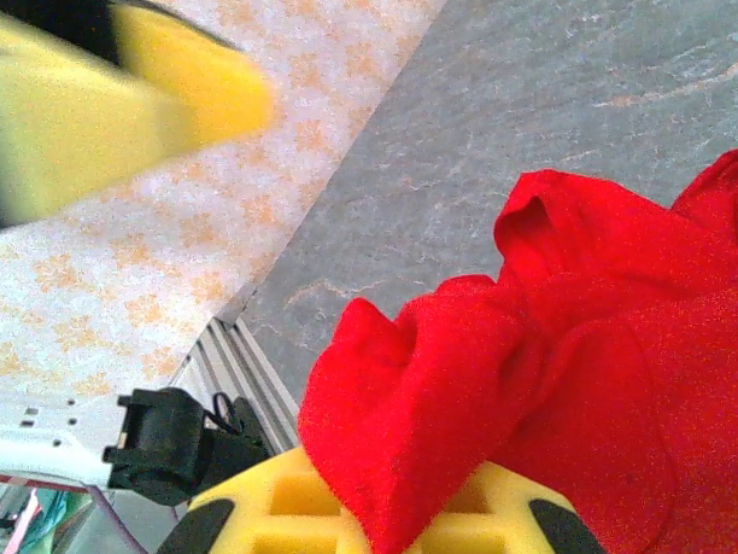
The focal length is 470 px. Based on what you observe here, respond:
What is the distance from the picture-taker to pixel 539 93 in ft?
1.47

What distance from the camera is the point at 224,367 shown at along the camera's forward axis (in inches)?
25.77

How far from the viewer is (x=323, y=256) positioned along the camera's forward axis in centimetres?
59.8

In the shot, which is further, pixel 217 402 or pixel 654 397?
pixel 217 402

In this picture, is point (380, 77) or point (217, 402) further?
point (380, 77)

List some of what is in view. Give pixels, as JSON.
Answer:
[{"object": "red cloth", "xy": [568, 347]}]

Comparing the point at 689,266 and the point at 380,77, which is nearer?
the point at 689,266

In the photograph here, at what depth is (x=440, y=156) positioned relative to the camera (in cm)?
51.6

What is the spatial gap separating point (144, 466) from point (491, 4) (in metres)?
0.64

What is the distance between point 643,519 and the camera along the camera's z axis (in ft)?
0.51

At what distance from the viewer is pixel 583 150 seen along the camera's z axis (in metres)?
0.38

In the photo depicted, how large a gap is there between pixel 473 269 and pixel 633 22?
0.26 metres

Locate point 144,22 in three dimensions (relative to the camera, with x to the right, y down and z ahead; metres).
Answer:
(-0.078, -0.088, 0.162)

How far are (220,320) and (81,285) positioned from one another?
7.83 inches

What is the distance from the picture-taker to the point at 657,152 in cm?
33.1

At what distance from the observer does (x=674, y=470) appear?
160 mm

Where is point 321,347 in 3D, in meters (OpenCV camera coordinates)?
(-0.052, 0.076, 0.516)

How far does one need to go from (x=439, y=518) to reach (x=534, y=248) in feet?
0.92
